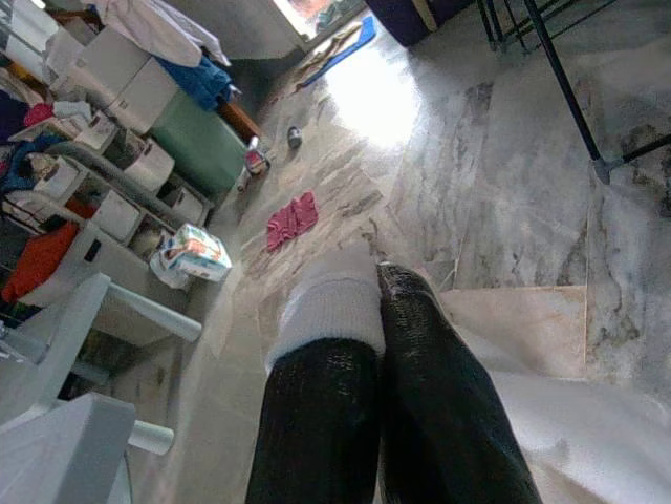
Depth reading at the spot at (545,295), in cm? -> 90.9
What's the spatial distance between the spot at (536,187) and the spot at (466,194), in cm? -> 19.6
What is the depth value of the spot at (441,192), in cm? -> 128.0
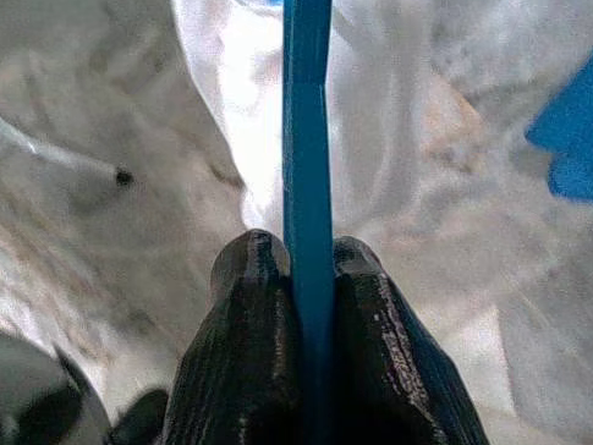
Depth reading at the spot at (31,261), in cm? -> 90.3
What's the spatial distance between the spot at (302,135) and the spot at (31,261), in cm? -> 95.9
What is the depth value of the spot at (503,133), in cm? -> 96.1
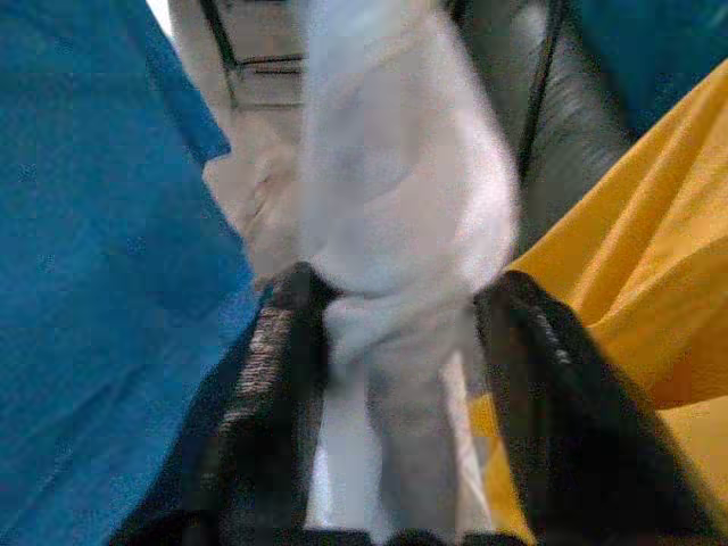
Depth reading at the spot at (405,390), in cm? -> 8.9
What's the spatial distance between the spot at (407,437) and the spot at (365,306), in cm? -> 3.1
What is the depth value of the spot at (407,437), in cm? -> 9.4
